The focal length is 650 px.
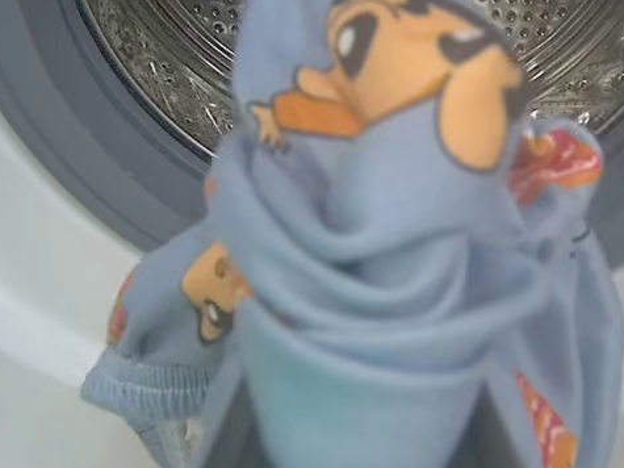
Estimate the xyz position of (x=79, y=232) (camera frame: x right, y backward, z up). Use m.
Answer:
(-0.097, -0.285, 0.002)

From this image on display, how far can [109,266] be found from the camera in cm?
29.8

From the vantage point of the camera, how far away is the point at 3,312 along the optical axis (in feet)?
1.008

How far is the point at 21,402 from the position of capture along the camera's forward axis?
1.112 feet

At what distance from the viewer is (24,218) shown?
280 mm

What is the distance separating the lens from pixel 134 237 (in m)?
0.283

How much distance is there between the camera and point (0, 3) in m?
0.217

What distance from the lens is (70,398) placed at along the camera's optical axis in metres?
0.334

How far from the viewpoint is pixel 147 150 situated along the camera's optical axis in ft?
0.961

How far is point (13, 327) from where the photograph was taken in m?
0.310
